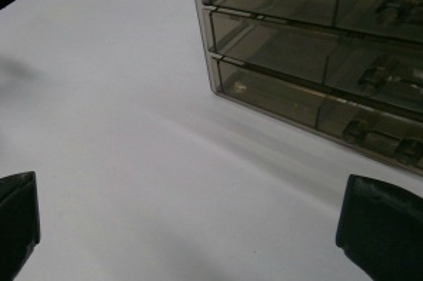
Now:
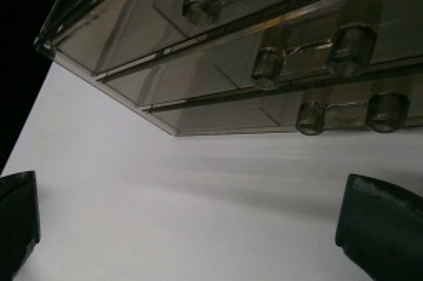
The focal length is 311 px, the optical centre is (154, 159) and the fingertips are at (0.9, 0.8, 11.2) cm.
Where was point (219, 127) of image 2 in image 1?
[264, 106]
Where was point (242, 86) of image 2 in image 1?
[327, 84]
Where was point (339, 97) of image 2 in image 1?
[382, 127]
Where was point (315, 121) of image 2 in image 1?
[359, 135]
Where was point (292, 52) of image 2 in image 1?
[395, 79]
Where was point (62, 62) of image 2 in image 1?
out of view
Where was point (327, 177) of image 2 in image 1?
[337, 177]
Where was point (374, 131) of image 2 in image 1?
[396, 160]
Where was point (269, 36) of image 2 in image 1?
[385, 60]
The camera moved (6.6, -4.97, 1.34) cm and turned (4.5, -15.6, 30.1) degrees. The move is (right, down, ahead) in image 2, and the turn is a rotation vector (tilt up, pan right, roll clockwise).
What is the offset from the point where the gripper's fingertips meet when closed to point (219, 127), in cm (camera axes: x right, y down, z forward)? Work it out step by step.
In image 1: (264, 106)
Lens distortion: small
Without the rotation = (264, 106) rotated by (-4.5, 15.6, -30.1) degrees = (322, 48)
Shift in x = 322 − 219 = 103 px
Pixels from centre = 322 − 154 = 168 px
Depth = (focal length × move right − pixels from centre × move ahead) / shift = (311 × 6.6 − 168 × 1.34) / 103 = (2052.6 − 225.12) / 103 = 1827.48 / 103 = 17.7 cm
Right of the camera = (x − centre x) × depth / focal length = (219 − 154) × 17.7 / 311 = 3.7 cm
Down from the camera = (y − centre y) × depth / focal length = (127 − 159) × 17.7 / 311 = -1.8 cm
Offset = (right, down, depth) − fingertips = (3.7, -1.8, 17.7) − (0.9, 0.8, 11.2) = (2.8, -2.6, 6.5) cm
Between the fingers? no
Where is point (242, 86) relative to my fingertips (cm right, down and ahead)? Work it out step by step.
In image 1: (327, 84)
Lens distortion: small
Without the rotation = (327, 84) rotated by (-4.5, 15.6, -30.1) degrees = (378, -15)
Shift in x = 378 − 242 = 136 px
Pixels from centre = 378 − 154 = 224 px
Depth = (focal length × move right − pixels from centre × move ahead) / shift = (311 × 6.6 − 224 × 1.34) / 136 = (2052.6 − 300.16) / 136 = 1752.44 / 136 = 12.9 cm
Right of the camera = (x − centre x) × depth / focal length = (242 − 154) × 12.9 / 311 = 3.7 cm
Down from the camera = (y − centre y) × depth / focal length = (86 − 159) × 12.9 / 311 = -3.0 cm
Offset = (right, down, depth) − fingertips = (3.7, -3.0, 12.9) − (0.9, 0.8, 11.2) = (2.8, -3.8, 1.7) cm
Between the fingers? no
